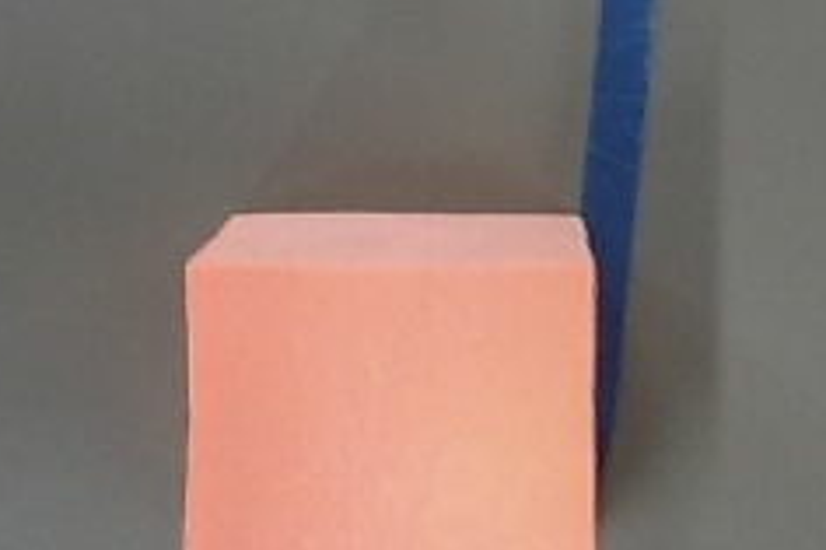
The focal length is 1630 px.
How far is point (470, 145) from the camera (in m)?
0.29
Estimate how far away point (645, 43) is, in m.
0.28
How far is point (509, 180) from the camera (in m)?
0.29
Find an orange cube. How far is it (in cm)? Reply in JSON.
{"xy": [386, 366], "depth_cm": 22.9}
